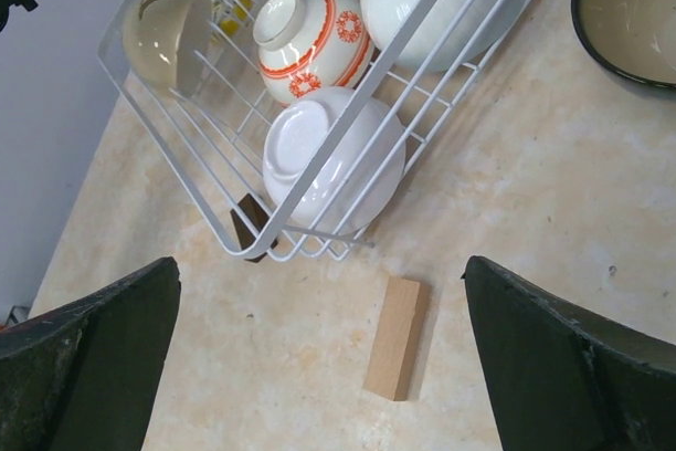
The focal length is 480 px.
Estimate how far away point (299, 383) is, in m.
0.359
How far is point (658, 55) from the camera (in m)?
0.260
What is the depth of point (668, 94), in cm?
20.5
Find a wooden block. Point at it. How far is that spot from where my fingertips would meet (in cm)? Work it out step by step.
Where the fingertips would meet: pixel (322, 267), depth ~ 14.9 cm
Wooden block: pixel (404, 307), depth ~ 30.7 cm
Ahead = object depth - fingertip depth = 30.7 - 14.9 = 15.8 cm
Right of the fingertips ~ 4.9 cm
Down from the fingertips ~ 4.8 cm
Distance = sqrt(ahead**2 + right**2 + down**2) = sqrt(15.8**2 + 4.9**2 + 4.8**2) = 17.2 cm
